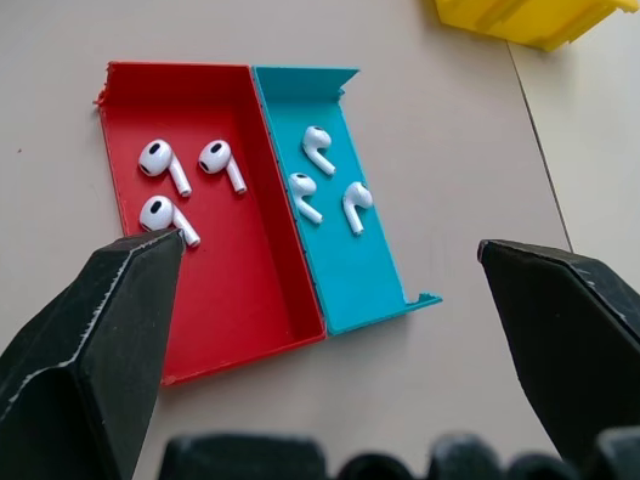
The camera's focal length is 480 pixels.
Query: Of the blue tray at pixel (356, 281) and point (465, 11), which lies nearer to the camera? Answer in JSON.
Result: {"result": "blue tray at pixel (356, 281)"}
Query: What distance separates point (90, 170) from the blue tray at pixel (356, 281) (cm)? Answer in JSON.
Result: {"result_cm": 14.9}
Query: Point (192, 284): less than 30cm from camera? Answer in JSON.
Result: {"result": true}
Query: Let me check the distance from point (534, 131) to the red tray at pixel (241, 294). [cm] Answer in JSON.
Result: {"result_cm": 28.9}
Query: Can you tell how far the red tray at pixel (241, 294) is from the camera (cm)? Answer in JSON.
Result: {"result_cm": 23.9}
